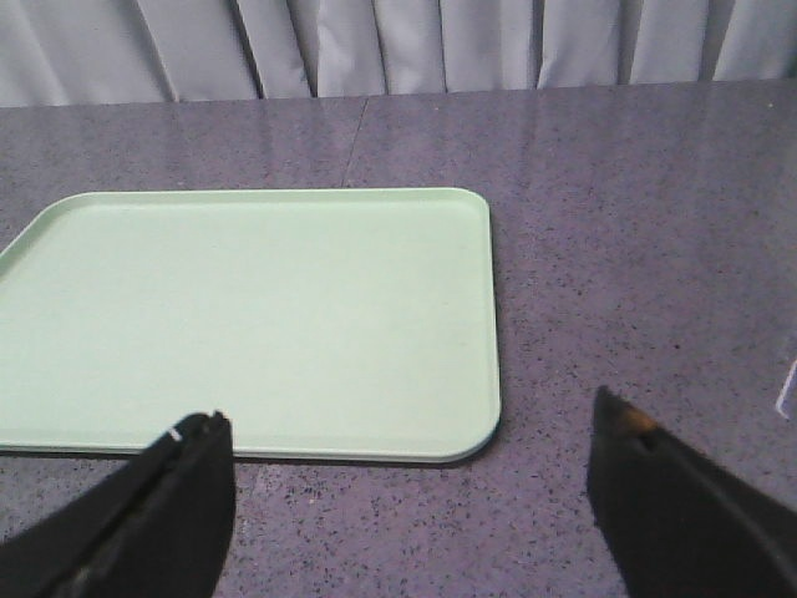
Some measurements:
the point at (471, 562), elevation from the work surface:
0.000m.
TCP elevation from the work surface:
0.176m.
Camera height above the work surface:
0.274m.
